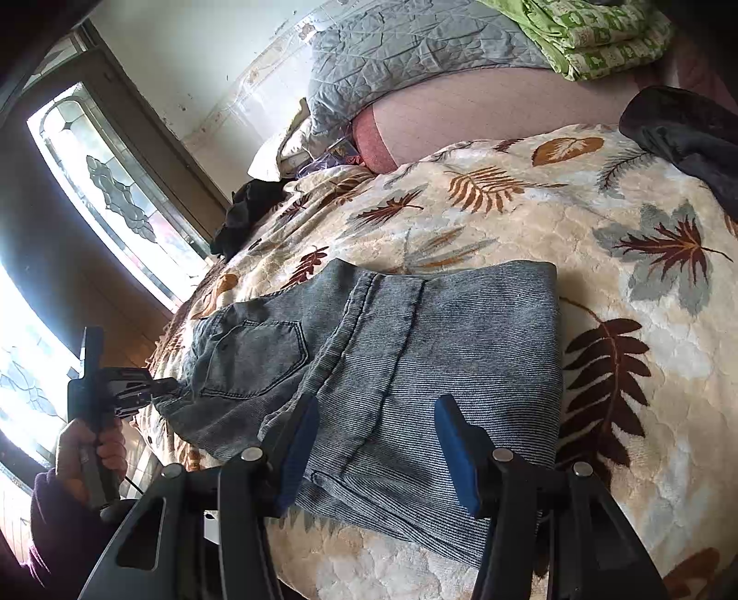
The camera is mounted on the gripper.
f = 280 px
1. At what distance from the camera does the surface at (509, 181) appear? Use metres. A rough figure will do. Digits only.
0.30
2. The surface at (566, 400) and the surface at (318, 456): which is further from the camera?
surface at (318, 456)
3. The surface at (187, 201) and the surface at (442, 212): which is further from the camera?
surface at (187, 201)
4. Work out how far the surface at (212, 301) is from the camera's viewpoint. Use metres. A rough figure will do. Digits only.
0.55
